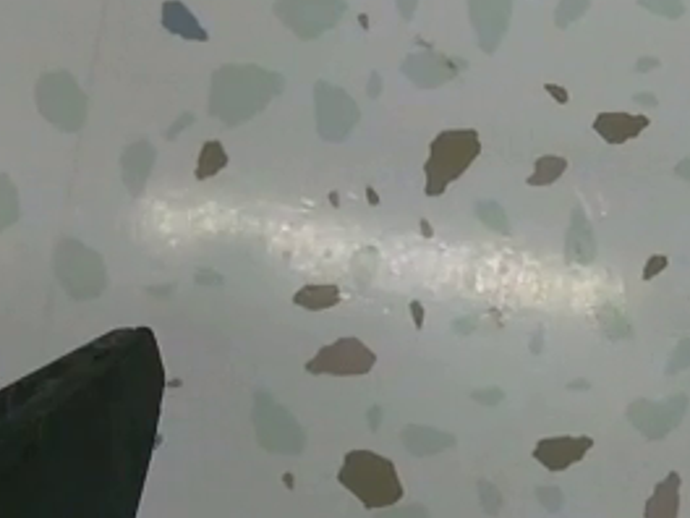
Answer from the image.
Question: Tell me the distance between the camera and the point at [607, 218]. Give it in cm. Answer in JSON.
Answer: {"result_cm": 33.1}

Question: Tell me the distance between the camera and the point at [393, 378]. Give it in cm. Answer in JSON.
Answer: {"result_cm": 32.2}

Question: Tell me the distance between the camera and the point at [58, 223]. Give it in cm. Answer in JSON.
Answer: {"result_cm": 31.2}

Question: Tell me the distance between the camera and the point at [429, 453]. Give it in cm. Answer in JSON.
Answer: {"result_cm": 32.3}

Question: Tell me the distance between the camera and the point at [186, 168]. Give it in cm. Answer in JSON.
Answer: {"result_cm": 31.6}

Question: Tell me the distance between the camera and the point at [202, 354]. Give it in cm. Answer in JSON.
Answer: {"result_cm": 31.6}

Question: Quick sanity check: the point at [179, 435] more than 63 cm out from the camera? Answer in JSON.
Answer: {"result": false}

